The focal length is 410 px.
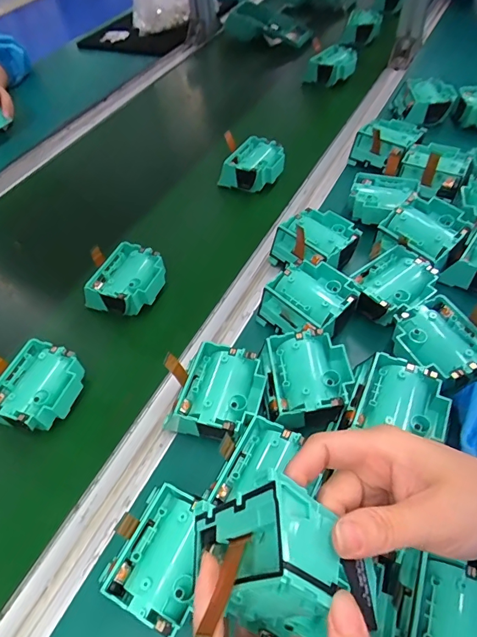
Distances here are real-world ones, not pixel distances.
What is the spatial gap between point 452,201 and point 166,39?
2.630 feet

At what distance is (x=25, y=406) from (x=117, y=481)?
0.331 feet

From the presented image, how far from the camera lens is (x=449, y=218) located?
41.6 centimetres

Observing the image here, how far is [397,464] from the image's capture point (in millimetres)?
196

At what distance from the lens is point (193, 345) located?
1.357 feet

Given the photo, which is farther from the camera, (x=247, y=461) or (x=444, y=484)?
(x=247, y=461)

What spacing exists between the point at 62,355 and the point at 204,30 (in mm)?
885

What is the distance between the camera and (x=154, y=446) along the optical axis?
351 millimetres

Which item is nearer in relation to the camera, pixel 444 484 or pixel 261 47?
pixel 444 484

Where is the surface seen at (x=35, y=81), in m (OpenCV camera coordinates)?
(-0.437, -0.510, 0.884)

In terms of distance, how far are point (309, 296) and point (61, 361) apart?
0.236 meters

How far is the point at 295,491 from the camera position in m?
0.184

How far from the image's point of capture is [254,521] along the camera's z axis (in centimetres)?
18.4

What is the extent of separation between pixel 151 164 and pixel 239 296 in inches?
18.15

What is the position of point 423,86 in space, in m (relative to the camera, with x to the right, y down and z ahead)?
(0.274, -0.343, 0.608)

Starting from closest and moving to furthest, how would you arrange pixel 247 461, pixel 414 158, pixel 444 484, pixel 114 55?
pixel 444 484 < pixel 247 461 < pixel 414 158 < pixel 114 55

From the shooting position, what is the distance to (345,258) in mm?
443

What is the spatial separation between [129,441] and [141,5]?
41.25 inches

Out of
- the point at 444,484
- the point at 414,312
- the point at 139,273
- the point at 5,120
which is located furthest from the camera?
the point at 5,120

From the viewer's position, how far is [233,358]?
0.354 metres

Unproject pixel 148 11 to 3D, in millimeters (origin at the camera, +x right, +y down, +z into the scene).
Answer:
(-213, -728, 974)

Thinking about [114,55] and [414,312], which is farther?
[114,55]

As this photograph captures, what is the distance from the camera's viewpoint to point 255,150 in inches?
22.39
